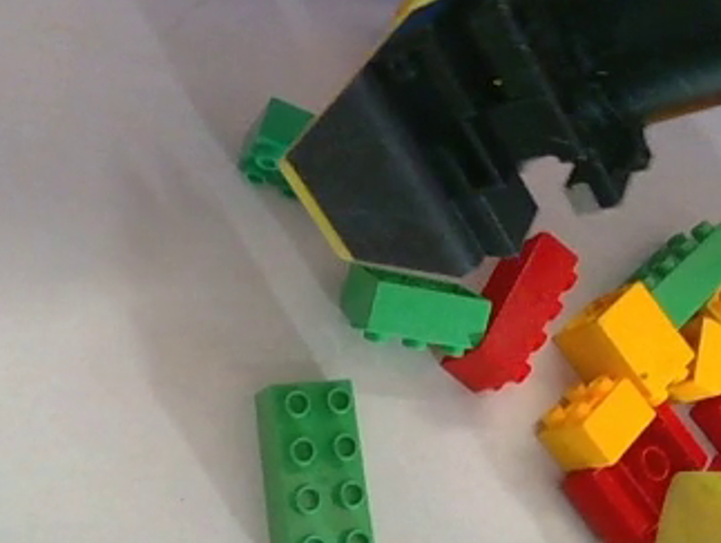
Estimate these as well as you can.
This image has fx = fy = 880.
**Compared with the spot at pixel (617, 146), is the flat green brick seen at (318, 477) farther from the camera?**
yes

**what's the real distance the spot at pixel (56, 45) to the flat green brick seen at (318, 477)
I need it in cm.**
19.3

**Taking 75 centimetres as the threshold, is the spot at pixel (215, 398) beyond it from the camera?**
no

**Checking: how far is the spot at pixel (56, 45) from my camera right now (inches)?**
13.2

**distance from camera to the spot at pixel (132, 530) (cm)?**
29.8

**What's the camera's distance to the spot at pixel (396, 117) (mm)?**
207

